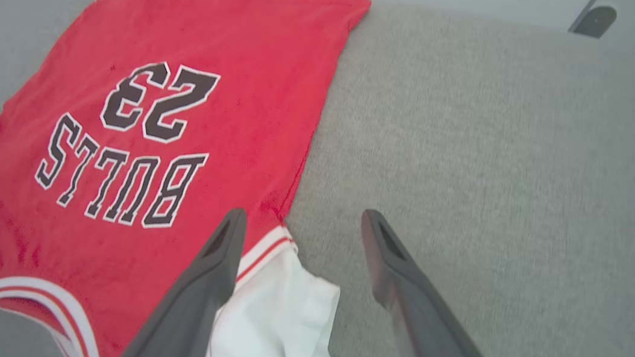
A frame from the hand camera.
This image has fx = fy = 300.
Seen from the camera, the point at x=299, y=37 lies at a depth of 30 cm.
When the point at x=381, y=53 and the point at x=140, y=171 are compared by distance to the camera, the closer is the point at x=140, y=171.
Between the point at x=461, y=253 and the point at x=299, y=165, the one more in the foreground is the point at x=461, y=253.
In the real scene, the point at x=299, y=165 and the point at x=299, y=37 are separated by 14 cm, point to point.
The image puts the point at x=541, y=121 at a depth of 25 cm.
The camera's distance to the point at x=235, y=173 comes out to 24 cm.
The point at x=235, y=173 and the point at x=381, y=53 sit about 18 cm from each other.
